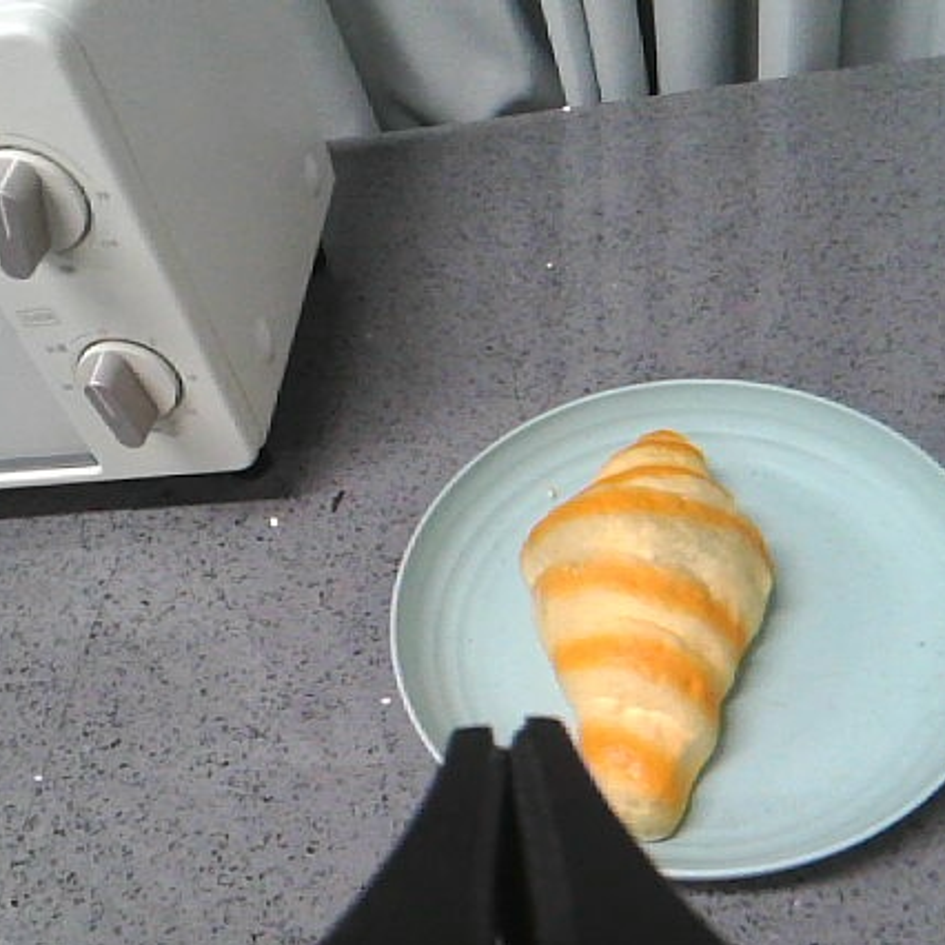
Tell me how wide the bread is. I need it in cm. approx. 7.3 cm
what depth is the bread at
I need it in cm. approx. 33.7 cm
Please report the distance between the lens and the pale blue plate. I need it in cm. approx. 34.8 cm
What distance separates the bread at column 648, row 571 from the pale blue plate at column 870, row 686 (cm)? approx. 8.2 cm
